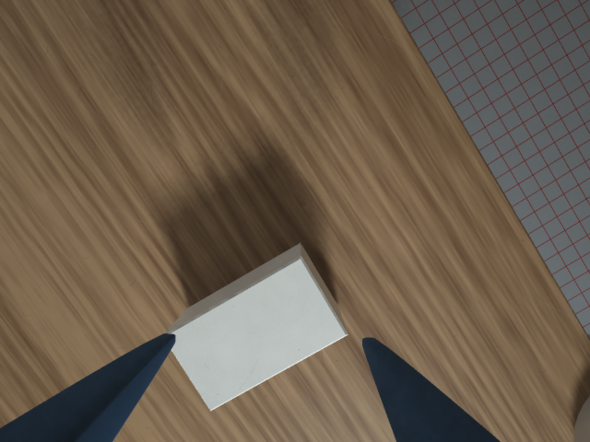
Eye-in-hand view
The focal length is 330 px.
does the block at pixel 256,327 sit further than 8.2 cm away from the lens
Write 1 for yes and 0 for no.
=> 1
Roughly how far is the block at pixel 256,327 from the point at 277,145 in the actual scene? Give it in centimetres.
=> 11.2
What's the camera depth reading for the point at 524,181? Give it in centimetres.
=> 101.3
Of the point at 139,381 and the point at 216,437, which lies nearer to the camera?
=> point at 139,381
depth of the point at 277,145
Give it in centimetres.
=> 21.0
